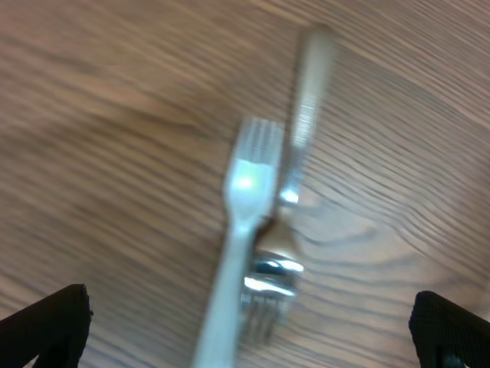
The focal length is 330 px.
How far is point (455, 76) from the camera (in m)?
0.206
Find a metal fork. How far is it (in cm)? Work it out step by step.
Location: (270, 291)
Opposite edges: (257, 342), (333, 34)
Size in the image = √((333 − 257)² + (342 − 34)²) = 317 px
True size ≈ 18.6 cm
Depth = focal length × true size / size in the image = 330 × 18.6 / 317 = 19.4 cm
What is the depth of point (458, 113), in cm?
20.5
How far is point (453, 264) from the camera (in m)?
0.200
